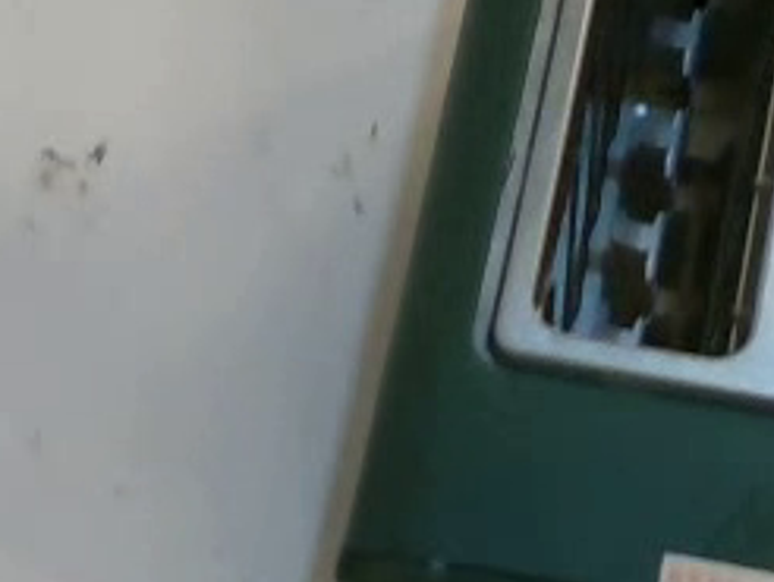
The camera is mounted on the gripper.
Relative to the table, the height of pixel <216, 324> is 0.0 cm.
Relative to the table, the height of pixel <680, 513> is 15.7 cm.
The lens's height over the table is 42.7 cm.
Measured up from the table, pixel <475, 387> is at 15.7 cm.
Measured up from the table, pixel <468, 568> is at 15.6 cm.
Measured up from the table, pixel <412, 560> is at 15.6 cm.
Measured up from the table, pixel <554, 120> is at 15.5 cm.
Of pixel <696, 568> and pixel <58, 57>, pixel <696, 568> is higher.
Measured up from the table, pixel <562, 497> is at 15.7 cm.
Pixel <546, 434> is 15.7 cm above the table.
